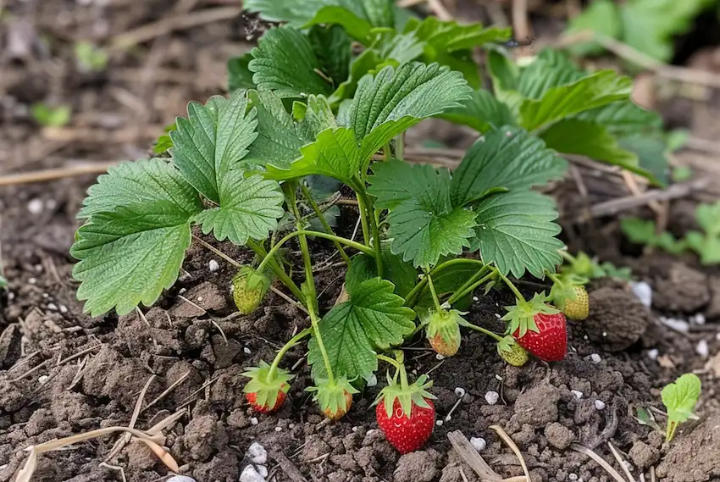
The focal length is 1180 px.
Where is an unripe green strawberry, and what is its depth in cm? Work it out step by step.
Location: (249, 289)
Edge pixels: (244, 313), (253, 268)
Size in pixels = √((253 − 244)² + (313 − 268)²) = 46 px
Actual size ≈ 2.1 cm
Depth = focal length × actual size / size in pixels = 1180 × 2.1 / 46 = 53.9 cm
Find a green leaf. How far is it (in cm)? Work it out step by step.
Location: (133, 235)
Edge pixels: (97, 315), (167, 163)
Size in pixels = √((167 − 97)² + (315 − 163)²) = 167 px
Actual size ≈ 7.4 cm
Depth = focal length × actual size / size in pixels = 1180 × 7.4 / 167 = 52.3 cm
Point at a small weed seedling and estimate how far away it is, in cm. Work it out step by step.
Location: (674, 405)
Edge pixels: (653, 428), (699, 379)
Size in pixels = √((699 − 653)² + (428 − 379)²) = 67 px
Actual size ≈ 3.1 cm
Depth = focal length × actual size / size in pixels = 1180 × 3.1 / 67 = 54.6 cm
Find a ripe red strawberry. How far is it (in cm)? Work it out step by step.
Location: (406, 413)
Edge pixels: (403, 368), (405, 453)
Size in pixels = √((405 − 403)² + (453 − 368)²) = 85 px
Actual size ≈ 3.7 cm
Depth = focal length × actual size / size in pixels = 1180 × 3.7 / 85 = 51.4 cm
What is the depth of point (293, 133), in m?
0.546
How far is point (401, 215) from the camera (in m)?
0.546
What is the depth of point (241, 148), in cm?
53.1
